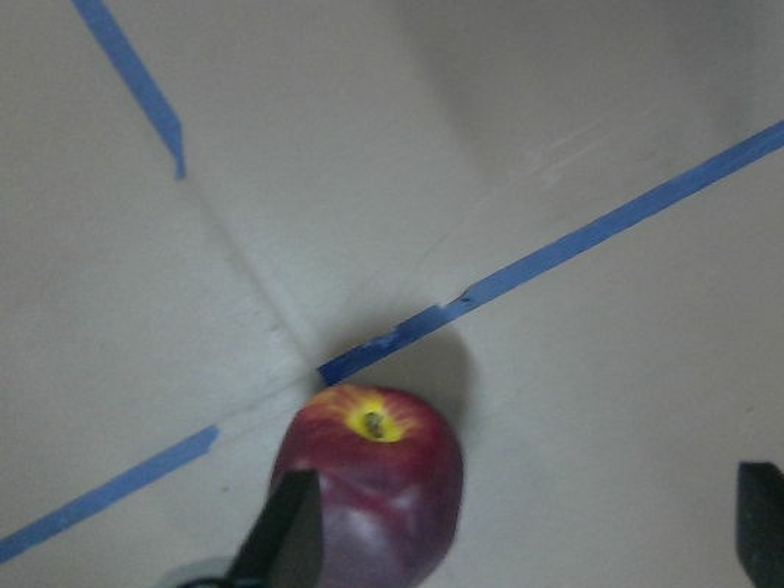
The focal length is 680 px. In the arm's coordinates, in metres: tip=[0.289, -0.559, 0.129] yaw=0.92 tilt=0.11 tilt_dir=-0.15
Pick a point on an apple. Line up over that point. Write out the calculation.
Apple: at (384, 452)
Going straight down, the gripper lands at: (487, 319)
Gap right in the image ≈ -0.041 m
Gap up in the image ≈ -0.034 m
Image right, in the arm's axes = (cos(yaw), sin(yaw)) = (cos(0.92), sin(0.92)) = (0.606, 0.796)
Image up, in the arm's axes = (-sin(yaw), cos(yaw)) = (-0.796, 0.606)
Move = gap right * image right + gap up * image up = -0.041 * (0.606, 0.796) + (-0.034) * (-0.796, 0.606) = (0.002, -0.053) m
Target = tip + move = (0.289, -0.559) + (0.002, -0.053) = (0.291, -0.612) m
Length of the move = sqrt(0.002^2 + (-0.053)^2) = 0.053 m
Lined up before the move (within 0.02 m)? 0.053 >= 0.02, so no
